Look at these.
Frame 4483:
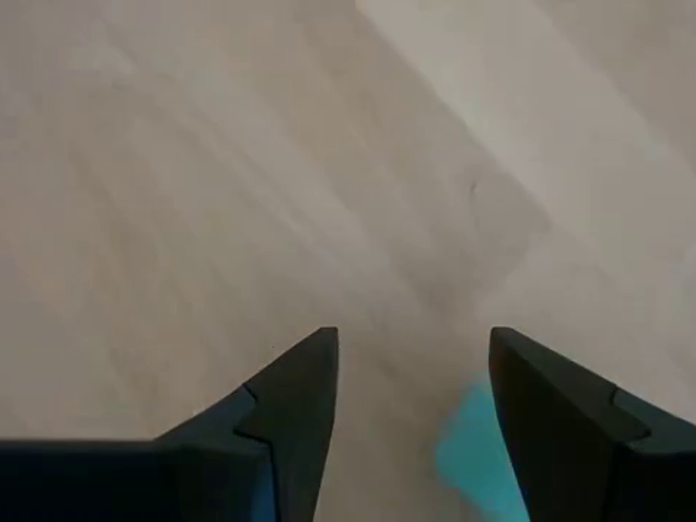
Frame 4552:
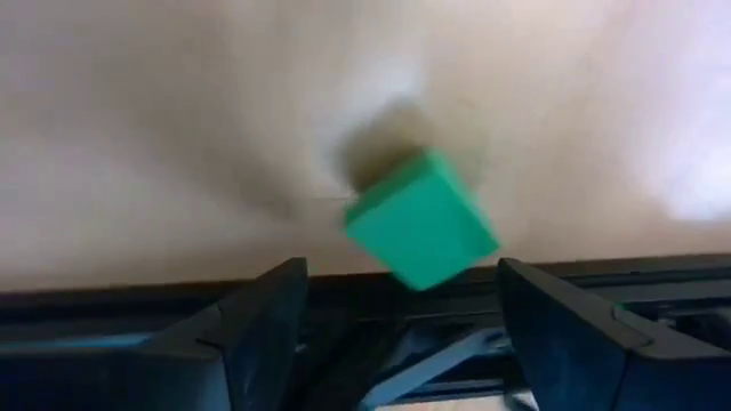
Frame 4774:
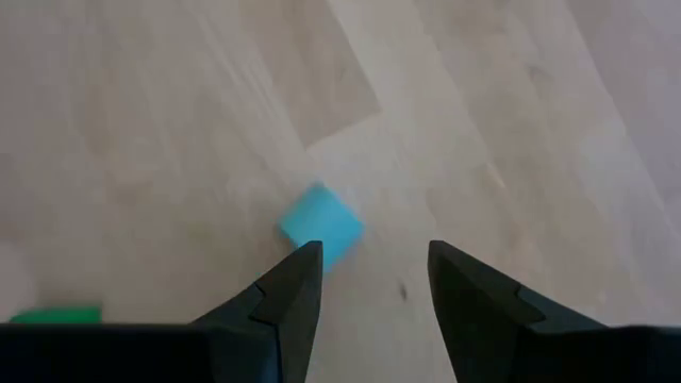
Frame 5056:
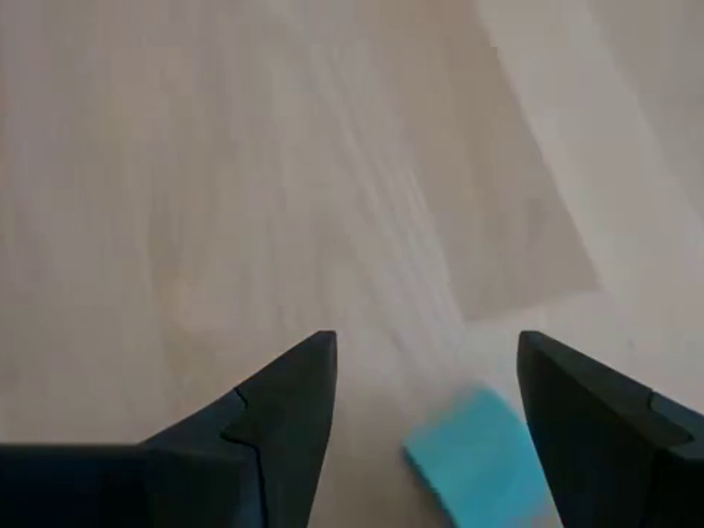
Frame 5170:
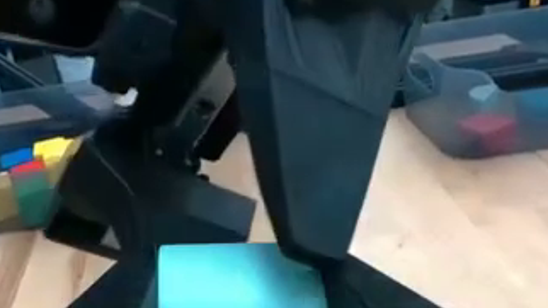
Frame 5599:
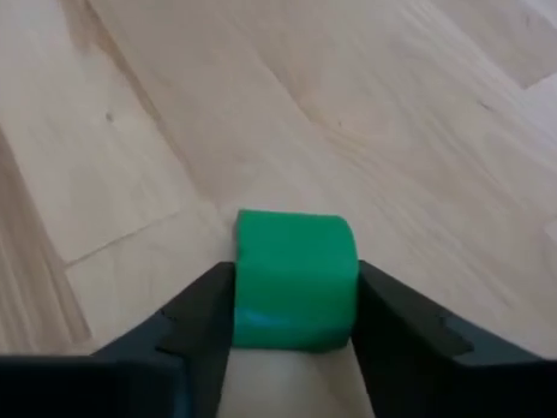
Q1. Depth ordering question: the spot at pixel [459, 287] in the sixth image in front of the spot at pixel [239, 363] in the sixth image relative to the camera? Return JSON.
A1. {"result": false}

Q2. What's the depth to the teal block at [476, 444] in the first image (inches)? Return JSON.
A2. {"result_in": 5.7}

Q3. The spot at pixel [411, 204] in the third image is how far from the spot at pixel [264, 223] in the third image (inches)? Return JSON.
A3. {"result_in": 3.1}

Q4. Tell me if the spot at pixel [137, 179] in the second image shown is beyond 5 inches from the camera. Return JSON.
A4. {"result": false}

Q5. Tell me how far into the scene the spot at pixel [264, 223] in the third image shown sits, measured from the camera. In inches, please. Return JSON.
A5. {"result_in": 6.8}

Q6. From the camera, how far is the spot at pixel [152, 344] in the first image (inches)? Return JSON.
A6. {"result_in": 6.3}

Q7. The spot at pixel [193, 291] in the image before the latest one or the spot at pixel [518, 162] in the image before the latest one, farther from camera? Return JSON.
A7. {"result": "spot at pixel [518, 162] in the image before the latest one"}

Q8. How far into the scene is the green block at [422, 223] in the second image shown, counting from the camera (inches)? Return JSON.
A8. {"result_in": 4.0}

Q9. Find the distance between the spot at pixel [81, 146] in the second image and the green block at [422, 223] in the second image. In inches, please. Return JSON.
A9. {"result_in": 3.7}

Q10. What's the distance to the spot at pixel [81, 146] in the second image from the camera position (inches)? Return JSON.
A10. {"result_in": 3.8}

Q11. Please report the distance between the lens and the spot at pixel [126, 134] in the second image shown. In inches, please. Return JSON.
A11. {"result_in": 3.8}

